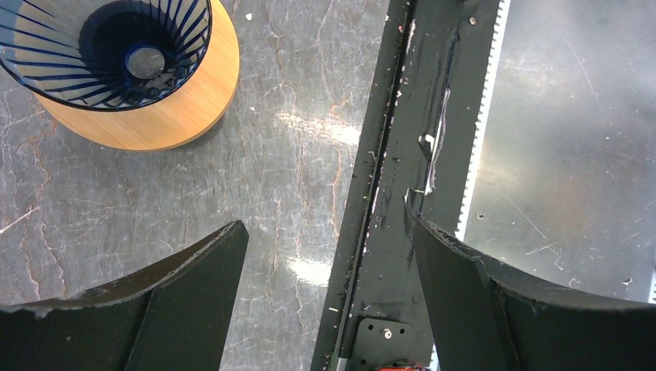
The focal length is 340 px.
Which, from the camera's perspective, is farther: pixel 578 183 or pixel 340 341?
pixel 578 183

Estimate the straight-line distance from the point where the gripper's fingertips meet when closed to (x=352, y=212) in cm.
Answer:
23.7

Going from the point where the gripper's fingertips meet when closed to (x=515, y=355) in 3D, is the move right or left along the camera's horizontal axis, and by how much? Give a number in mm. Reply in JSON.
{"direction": "right", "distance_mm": 39}

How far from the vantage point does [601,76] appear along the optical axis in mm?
475

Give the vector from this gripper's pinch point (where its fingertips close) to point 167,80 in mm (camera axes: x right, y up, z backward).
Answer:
(-93, 79, -41)

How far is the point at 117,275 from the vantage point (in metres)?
0.32

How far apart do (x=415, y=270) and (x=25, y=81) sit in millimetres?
375

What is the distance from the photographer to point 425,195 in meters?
0.40

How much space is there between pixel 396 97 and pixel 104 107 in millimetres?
311

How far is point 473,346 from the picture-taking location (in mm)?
87

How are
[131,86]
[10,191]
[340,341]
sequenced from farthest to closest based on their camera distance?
[340,341]
[10,191]
[131,86]

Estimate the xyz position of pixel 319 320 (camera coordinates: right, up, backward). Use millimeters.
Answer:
(-15, -150, -373)

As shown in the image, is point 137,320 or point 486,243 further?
point 486,243

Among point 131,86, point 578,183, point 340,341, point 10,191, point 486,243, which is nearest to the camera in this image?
point 131,86

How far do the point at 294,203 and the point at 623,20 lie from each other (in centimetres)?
54.9

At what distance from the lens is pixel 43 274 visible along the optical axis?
1.006 feet

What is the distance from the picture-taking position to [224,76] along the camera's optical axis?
0.694 ft

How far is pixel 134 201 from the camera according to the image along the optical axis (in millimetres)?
326

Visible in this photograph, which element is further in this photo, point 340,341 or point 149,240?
point 340,341

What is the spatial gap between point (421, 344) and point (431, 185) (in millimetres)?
193

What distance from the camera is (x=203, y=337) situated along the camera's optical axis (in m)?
0.10

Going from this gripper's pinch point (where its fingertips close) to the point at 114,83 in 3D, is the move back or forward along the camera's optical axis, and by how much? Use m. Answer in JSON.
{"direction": "forward", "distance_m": 0.041}

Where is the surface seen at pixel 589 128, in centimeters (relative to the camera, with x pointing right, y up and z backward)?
(36.3, 8.2, -46.9)

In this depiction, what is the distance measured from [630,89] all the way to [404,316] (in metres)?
0.47

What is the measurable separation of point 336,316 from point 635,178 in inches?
19.14

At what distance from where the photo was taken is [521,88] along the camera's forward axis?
44.0cm

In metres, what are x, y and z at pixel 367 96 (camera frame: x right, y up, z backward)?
(0.040, 0.105, -0.388)
